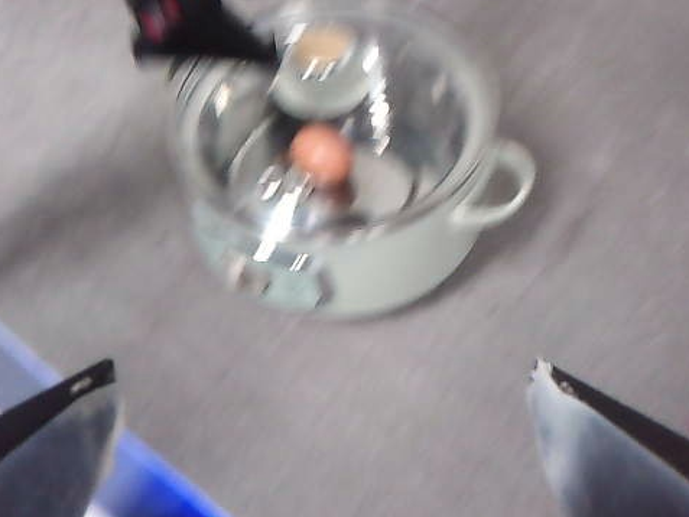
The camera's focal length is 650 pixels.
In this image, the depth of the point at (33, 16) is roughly 76.2 cm.
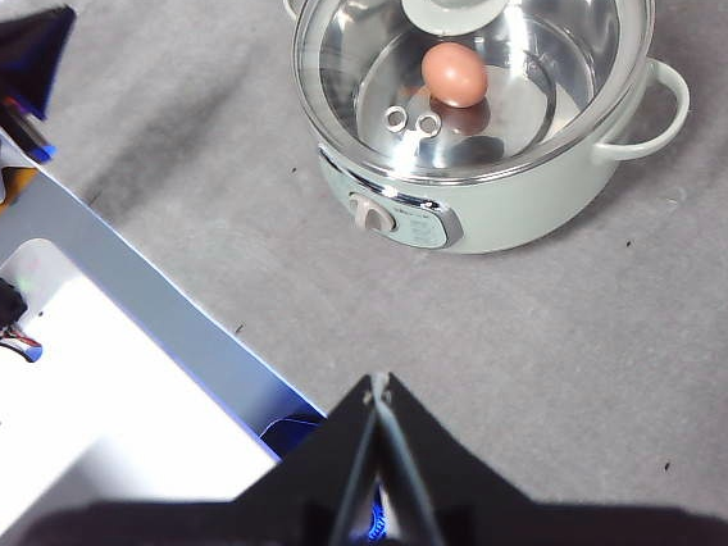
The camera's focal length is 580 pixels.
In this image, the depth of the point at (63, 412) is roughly 51.7 cm.
